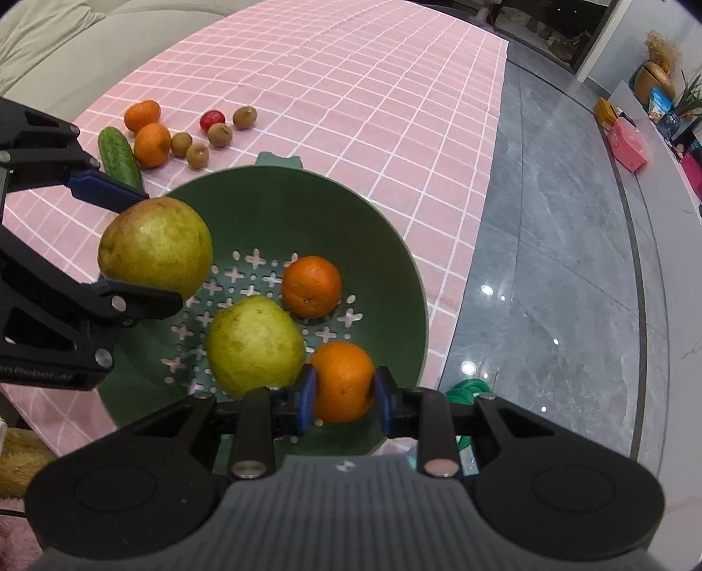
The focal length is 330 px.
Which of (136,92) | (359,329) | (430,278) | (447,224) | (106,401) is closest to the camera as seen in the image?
(106,401)

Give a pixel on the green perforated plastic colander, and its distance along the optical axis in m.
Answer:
[307, 207], 0.218 m

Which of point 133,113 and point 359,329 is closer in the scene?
point 359,329

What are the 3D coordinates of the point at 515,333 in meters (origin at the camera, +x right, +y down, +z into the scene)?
(0.416, 0.091, 0.730)

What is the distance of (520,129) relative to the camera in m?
1.11

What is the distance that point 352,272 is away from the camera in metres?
0.23

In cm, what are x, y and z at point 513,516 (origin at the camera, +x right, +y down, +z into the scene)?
(2.8, 3.6, 4.0)

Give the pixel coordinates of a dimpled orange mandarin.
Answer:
(342, 380)

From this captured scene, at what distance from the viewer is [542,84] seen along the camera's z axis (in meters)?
1.43

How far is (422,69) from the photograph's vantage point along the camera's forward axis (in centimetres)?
43.7

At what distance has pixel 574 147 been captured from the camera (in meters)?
1.15

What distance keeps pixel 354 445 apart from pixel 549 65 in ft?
9.32

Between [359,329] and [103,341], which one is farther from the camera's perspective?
[359,329]

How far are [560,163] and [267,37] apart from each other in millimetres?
1202

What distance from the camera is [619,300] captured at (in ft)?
2.69

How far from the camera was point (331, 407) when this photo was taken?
138 mm

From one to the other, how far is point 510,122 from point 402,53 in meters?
0.93

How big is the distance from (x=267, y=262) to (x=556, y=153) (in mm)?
1384

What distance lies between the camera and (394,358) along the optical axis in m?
0.19
